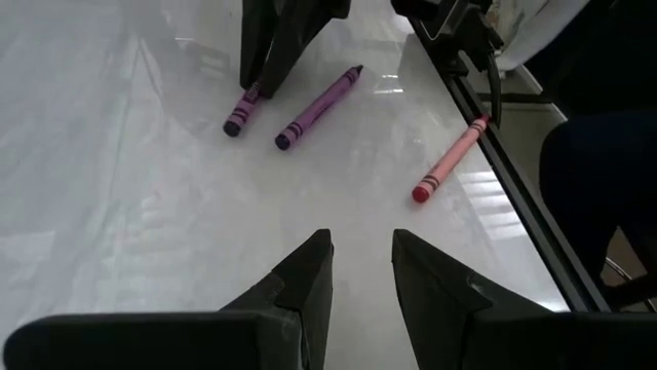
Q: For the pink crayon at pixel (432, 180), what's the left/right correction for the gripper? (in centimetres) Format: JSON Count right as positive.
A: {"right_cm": 4.4}
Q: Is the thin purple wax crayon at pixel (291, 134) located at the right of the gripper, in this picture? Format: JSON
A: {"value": false}
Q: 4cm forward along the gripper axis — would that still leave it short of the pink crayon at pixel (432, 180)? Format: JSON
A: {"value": true}
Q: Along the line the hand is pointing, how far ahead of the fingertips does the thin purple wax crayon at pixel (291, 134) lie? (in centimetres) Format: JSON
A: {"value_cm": 7.8}
